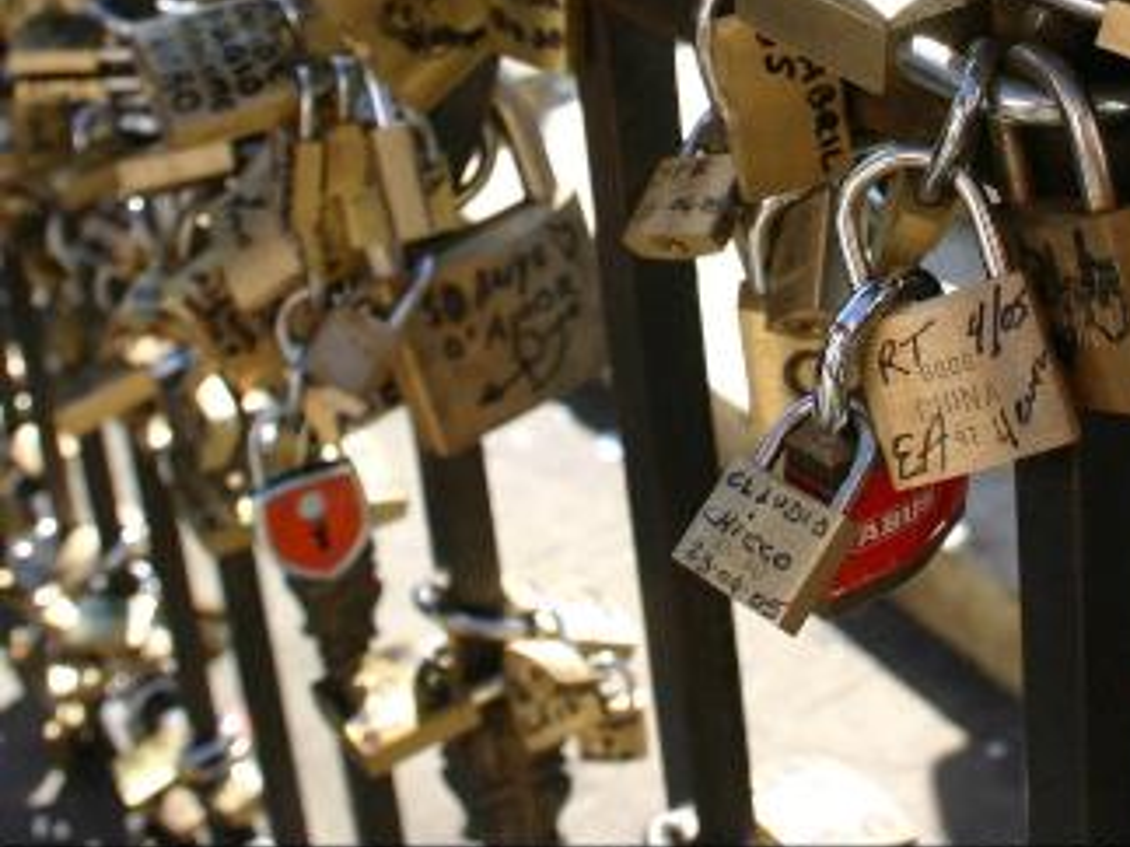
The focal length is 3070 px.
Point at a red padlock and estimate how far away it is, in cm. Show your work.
Position in the image: (834, 449)
Edges: (858, 288), (879, 589)
Size in pixels = √((879 − 858)² + (589 − 288)²) = 302 px
True size ≈ 6.2 cm
Depth = focal length × true size / size in pixels = 3070 × 6.2 / 302 = 63.0 cm
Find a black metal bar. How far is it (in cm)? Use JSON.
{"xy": [1110, 449], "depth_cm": 60.7}
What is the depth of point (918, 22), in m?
0.603
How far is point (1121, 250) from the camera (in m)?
0.570
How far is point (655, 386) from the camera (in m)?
0.786
